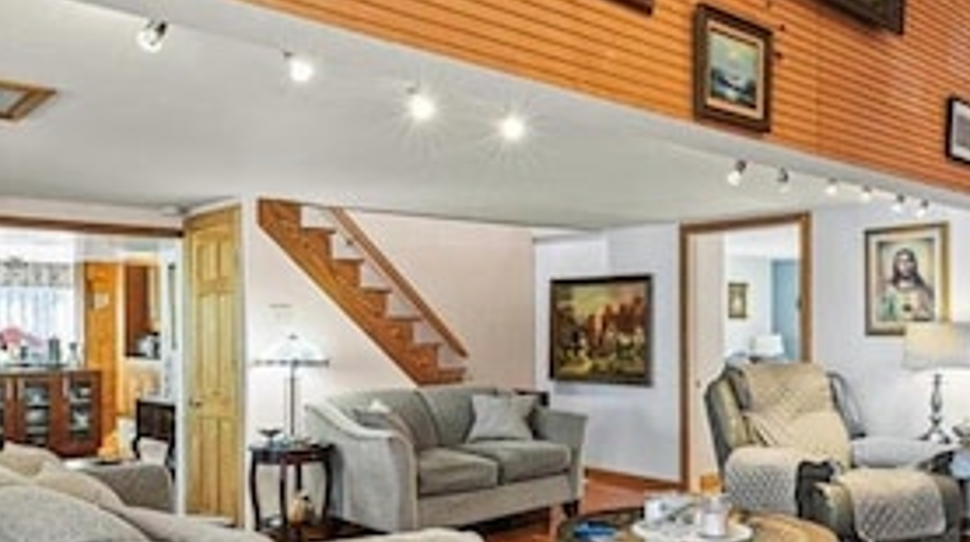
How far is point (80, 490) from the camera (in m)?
2.641
